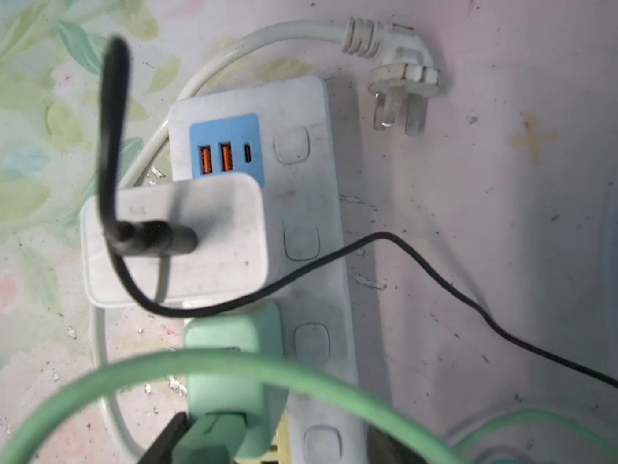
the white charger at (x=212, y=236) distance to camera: 7.9 centimeters.
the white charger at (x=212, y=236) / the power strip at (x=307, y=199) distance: 6.5 centimeters.
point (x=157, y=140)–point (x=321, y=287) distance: 12.4 centimeters.
